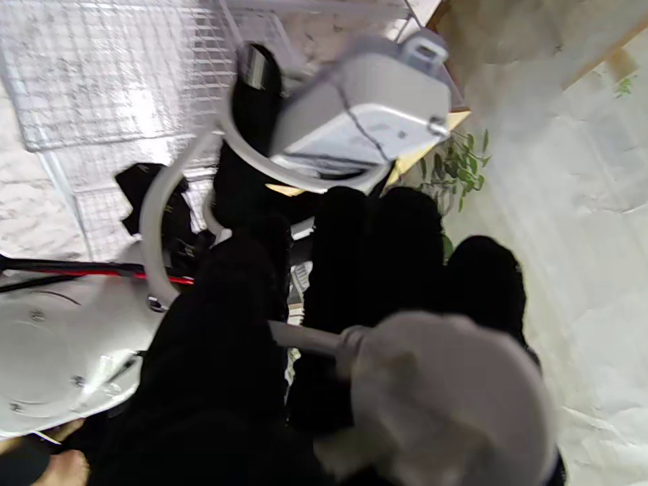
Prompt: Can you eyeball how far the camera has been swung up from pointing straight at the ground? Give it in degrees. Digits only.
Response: 78

